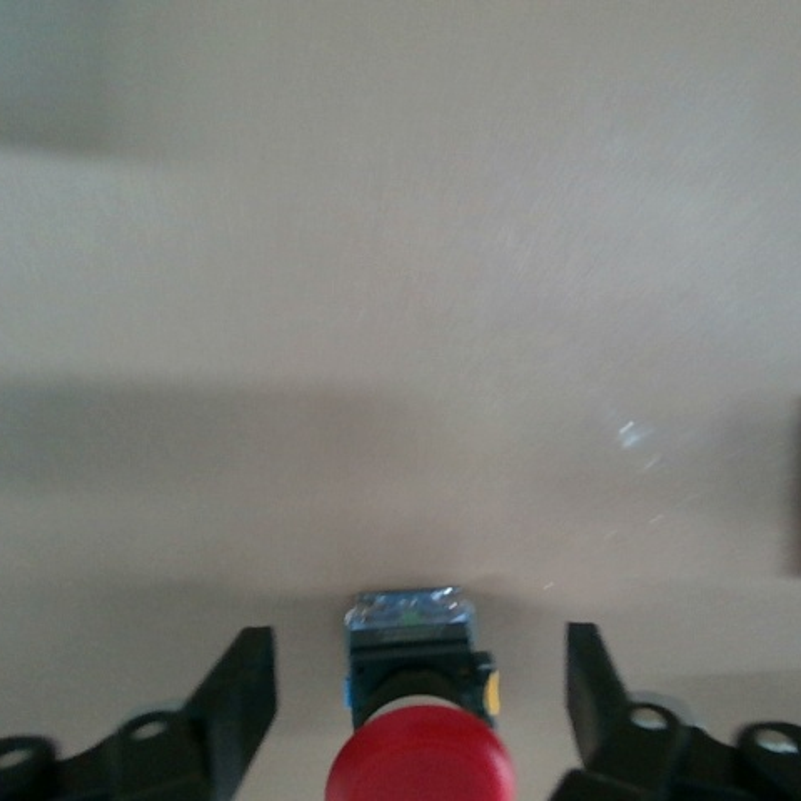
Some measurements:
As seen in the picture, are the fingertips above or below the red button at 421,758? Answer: above
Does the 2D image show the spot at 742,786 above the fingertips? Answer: no
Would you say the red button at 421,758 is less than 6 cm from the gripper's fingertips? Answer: yes
